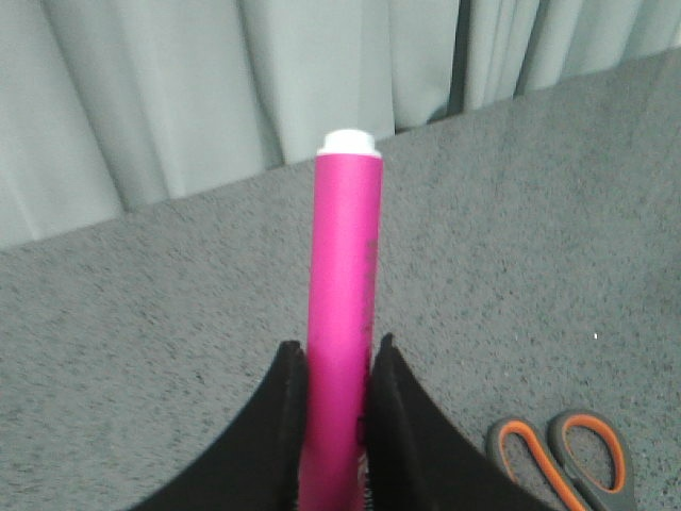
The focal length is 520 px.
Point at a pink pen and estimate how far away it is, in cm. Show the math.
Position in the image: (348, 170)
Edge pixels: (308, 319), (372, 322)
Apparent span = √((372 − 308)² + (322 − 319)²) = 64 px
True span ≈ 1.3 cm
Depth = focal length × true span / apparent span = 520 × 1.3 / 64 = 10.6 cm
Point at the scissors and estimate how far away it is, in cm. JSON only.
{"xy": [580, 492], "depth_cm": 27.8}
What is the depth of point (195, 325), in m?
0.360
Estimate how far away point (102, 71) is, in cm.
39.4
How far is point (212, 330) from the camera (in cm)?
35.7
